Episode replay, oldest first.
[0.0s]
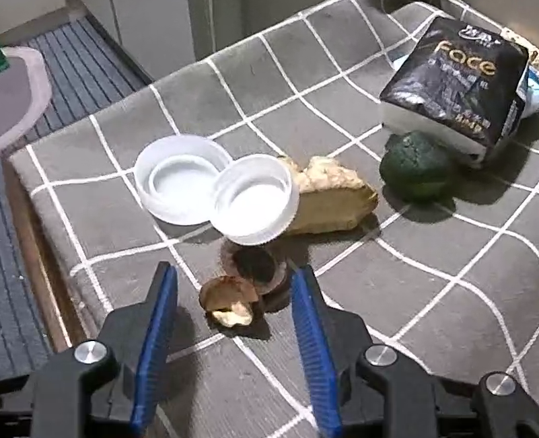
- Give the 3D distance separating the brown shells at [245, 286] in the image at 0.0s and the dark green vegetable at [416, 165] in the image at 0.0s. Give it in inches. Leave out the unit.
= 3.2
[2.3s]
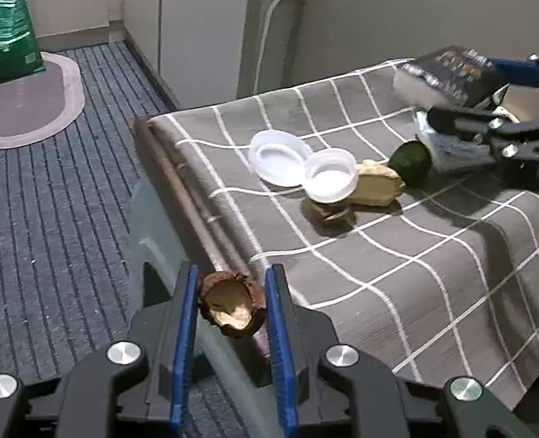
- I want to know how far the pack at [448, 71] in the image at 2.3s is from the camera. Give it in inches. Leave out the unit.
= 9.0
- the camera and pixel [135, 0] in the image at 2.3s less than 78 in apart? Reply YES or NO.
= YES
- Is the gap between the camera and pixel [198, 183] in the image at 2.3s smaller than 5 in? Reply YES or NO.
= NO
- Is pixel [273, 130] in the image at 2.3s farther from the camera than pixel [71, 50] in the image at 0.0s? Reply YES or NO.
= NO
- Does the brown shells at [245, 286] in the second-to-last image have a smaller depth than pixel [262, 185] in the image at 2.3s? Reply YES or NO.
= YES
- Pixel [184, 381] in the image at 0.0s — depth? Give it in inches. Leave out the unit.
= 4.5
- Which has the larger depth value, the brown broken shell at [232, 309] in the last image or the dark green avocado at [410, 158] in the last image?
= dark green avocado
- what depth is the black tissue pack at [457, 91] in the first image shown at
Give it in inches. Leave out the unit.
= 6.2
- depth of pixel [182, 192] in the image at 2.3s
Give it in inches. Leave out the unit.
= 8.2
